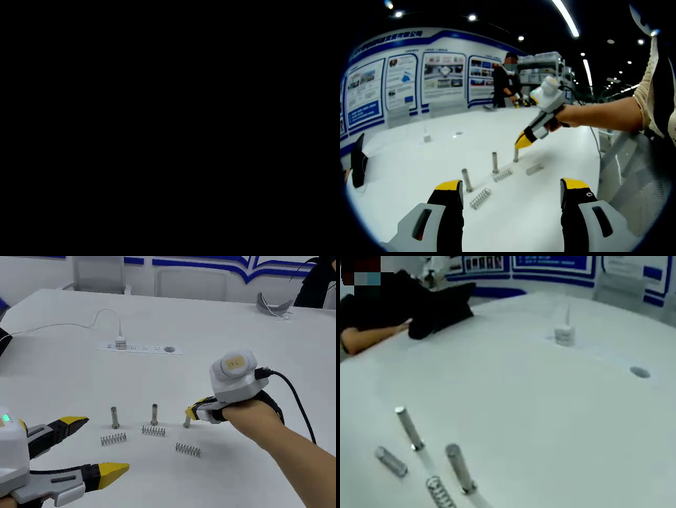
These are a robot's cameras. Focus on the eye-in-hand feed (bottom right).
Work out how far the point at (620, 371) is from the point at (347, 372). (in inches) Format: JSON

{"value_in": 25.1}

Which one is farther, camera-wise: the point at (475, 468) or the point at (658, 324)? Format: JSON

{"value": "point at (658, 324)"}

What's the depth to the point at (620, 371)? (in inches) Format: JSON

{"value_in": 13.6}

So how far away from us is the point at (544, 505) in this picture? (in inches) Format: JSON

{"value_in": 6.2}

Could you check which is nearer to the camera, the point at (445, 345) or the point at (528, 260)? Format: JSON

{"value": "point at (445, 345)"}

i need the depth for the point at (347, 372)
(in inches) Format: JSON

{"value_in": 18.0}

